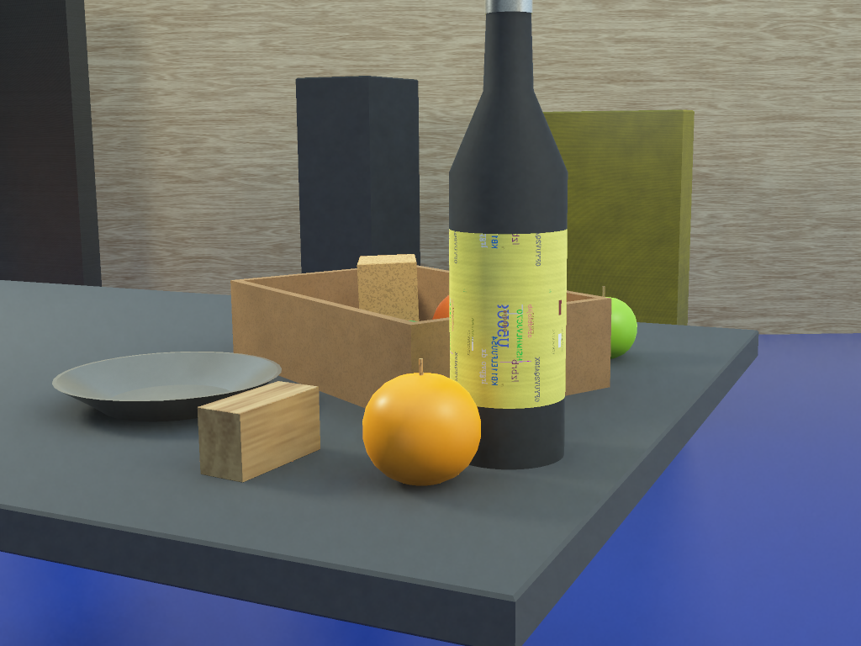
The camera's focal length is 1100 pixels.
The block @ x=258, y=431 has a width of 2.1 inches.
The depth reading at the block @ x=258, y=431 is 27.1 inches.
